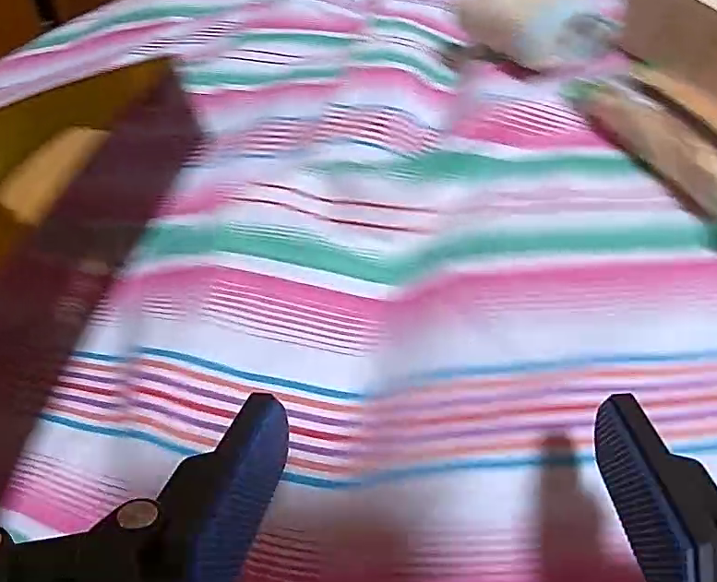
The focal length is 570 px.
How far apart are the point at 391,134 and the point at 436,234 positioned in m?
0.07

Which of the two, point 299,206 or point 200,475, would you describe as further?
point 299,206

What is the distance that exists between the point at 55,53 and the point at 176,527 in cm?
61.3

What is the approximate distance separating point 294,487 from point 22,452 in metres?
0.10

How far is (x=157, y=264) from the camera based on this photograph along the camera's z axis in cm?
21.9

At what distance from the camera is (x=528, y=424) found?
0.14 meters

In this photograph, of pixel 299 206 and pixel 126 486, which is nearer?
pixel 126 486

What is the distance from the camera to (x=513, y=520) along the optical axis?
125mm

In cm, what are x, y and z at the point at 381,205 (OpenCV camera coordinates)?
(0.8, -3.2, 21.0)

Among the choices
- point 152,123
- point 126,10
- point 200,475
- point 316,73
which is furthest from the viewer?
point 126,10

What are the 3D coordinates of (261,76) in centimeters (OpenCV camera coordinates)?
(-6.2, -13.0, 32.6)

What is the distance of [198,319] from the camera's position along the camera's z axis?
18.8 centimetres

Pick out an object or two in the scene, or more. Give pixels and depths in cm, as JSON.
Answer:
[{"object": "striped tablecloth", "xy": [453, 306], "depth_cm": 17.7}, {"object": "green-edged cracker pack", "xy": [702, 149], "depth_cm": 16.9}, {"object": "tan box", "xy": [716, 34], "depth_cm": 19.5}, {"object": "cream roll", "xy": [527, 20], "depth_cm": 24.2}]

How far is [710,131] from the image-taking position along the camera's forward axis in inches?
6.78

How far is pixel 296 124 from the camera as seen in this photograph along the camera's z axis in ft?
0.90

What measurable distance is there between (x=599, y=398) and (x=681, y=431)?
2.5 cm

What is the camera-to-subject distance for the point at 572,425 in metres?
0.14

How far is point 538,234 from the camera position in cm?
18.7
